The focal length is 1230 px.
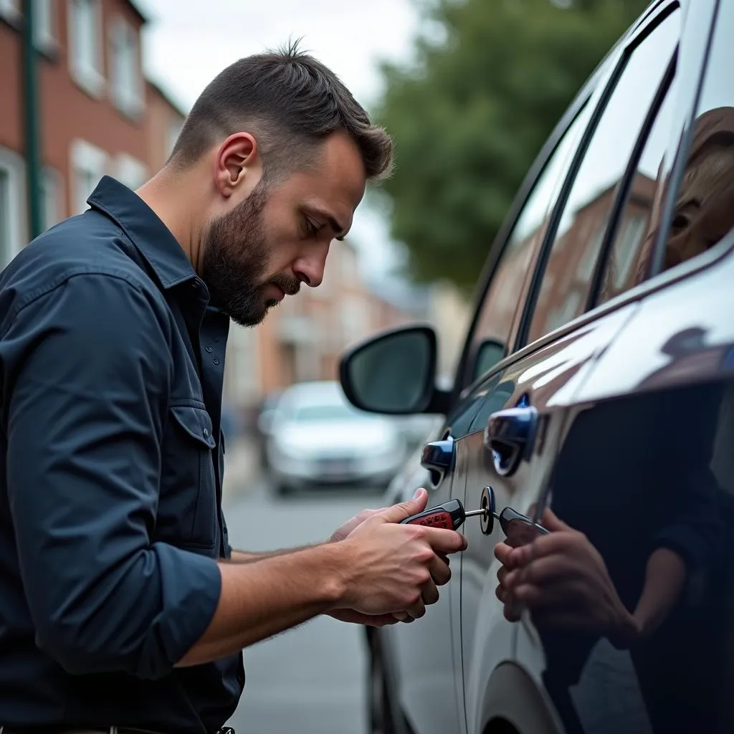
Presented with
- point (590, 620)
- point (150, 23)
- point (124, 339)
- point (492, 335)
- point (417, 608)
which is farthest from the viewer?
point (150, 23)

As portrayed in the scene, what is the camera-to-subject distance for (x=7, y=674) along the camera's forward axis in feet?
5.28

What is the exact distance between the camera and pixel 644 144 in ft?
5.79

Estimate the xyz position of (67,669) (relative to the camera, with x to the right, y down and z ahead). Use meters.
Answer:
(-0.37, 0.37, 1.51)

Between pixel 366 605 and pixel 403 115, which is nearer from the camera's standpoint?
pixel 366 605

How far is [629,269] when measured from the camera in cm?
154

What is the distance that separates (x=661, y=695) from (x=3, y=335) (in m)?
0.90

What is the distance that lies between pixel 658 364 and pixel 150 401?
25.8 inches

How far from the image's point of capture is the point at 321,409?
17.4m

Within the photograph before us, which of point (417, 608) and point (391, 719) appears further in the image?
point (391, 719)

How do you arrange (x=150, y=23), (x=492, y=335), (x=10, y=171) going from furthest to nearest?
(x=150, y=23) → (x=10, y=171) → (x=492, y=335)

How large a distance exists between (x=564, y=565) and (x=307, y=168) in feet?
2.66

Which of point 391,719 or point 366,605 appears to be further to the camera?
point 391,719

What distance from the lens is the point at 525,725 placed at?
4.80 feet

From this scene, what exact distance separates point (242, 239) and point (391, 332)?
1.36 m

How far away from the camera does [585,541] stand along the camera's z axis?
1281 millimetres

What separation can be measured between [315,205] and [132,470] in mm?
603

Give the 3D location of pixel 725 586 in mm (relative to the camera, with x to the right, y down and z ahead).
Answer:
(312, 191, 1066)

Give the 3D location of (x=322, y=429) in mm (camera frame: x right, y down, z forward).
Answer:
(-603, 849, 16781)

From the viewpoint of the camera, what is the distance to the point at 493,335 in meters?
2.83

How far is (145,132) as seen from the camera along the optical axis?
22.2 m

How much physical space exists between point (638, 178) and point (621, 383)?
59cm

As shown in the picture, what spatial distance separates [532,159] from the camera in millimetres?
23312
